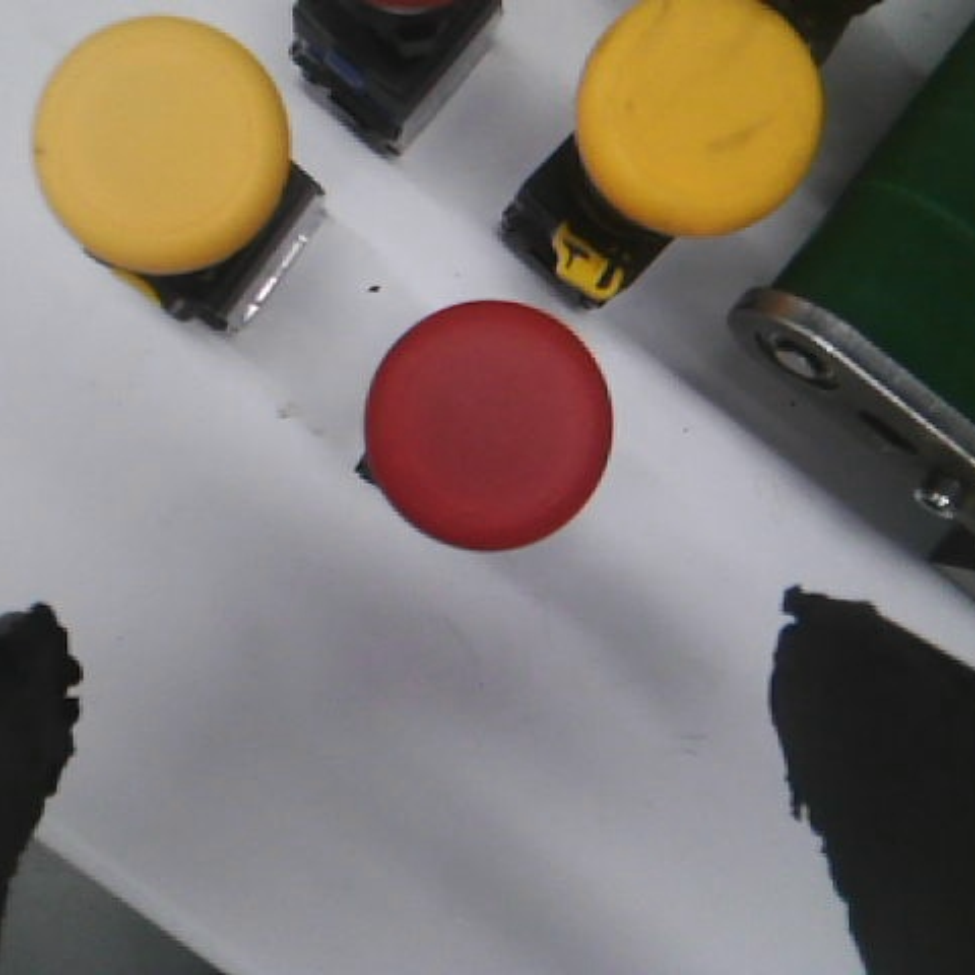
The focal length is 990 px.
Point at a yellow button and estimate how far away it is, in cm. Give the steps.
Pixel: (161, 137)
Edge pixels: (35, 145), (289, 145)
Apparent size = 289 − 35 = 254 px
Real size ≈ 3.7 cm
Distance from the camera = focal length × real size / apparent size = 990 × 3.7 / 254 = 14.4 cm
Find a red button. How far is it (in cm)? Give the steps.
Pixel: (490, 425)
Edge pixels: (489, 301), (489, 549)
Apparent size = 549 − 301 = 248 px
Real size ≈ 3.8 cm
Distance from the camera = focal length × real size / apparent size = 990 × 3.8 / 248 = 15.2 cm
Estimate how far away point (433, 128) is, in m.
0.226
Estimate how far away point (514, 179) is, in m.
0.227
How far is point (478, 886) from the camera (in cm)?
22.3
